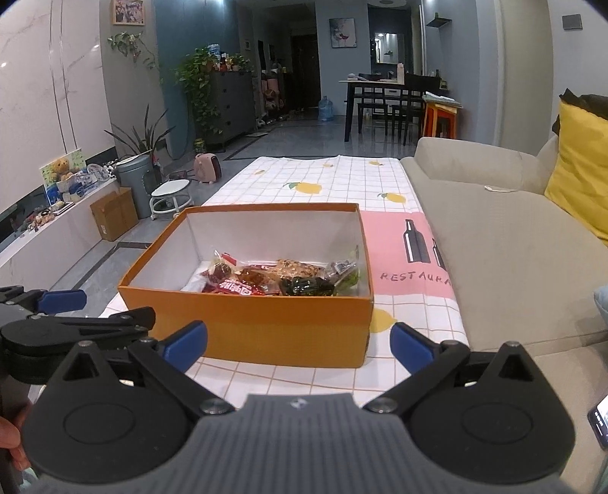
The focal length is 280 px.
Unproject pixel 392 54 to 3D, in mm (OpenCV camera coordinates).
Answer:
(1638, -3579, 3929)

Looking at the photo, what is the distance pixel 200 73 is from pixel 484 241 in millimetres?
3052

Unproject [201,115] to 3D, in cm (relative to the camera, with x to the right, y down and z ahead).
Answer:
(-108.4, -154.9, 272.7)

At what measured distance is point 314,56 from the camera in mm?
4693

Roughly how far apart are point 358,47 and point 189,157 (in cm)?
349.5

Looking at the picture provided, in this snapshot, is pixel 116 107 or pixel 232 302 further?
pixel 116 107

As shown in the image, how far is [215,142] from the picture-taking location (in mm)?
2978

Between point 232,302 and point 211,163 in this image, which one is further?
point 211,163

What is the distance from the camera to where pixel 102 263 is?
4.223ft

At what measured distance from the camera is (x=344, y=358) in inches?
12.19

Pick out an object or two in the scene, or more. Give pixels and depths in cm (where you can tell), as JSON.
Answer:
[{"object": "beige sofa", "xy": [513, 236], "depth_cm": 53.3}, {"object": "yellow cushion", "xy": [581, 163]}, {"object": "phone", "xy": [600, 422]}]

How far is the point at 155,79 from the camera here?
6.610 ft

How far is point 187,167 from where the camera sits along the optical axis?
2579 millimetres

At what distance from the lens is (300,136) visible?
3.449 m

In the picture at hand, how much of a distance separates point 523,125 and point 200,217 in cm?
279.6

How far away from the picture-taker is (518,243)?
0.506 m

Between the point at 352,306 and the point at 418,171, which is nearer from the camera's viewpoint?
the point at 352,306

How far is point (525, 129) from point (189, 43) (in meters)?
3.527
